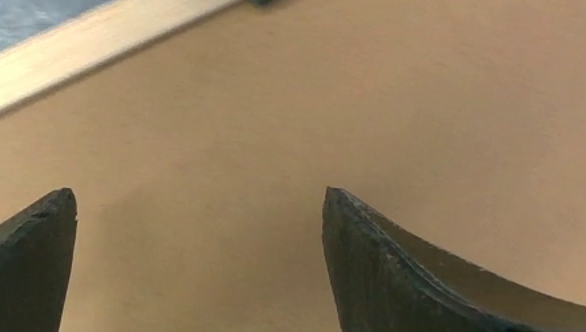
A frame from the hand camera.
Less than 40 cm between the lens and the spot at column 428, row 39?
Yes.

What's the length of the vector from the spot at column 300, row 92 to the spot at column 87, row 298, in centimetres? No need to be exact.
10 cm.

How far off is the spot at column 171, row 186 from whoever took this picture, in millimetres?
191 mm.

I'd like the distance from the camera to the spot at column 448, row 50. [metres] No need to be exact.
0.21 m.

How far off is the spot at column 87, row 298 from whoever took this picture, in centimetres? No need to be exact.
19 cm.

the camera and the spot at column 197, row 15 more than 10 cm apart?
Yes.

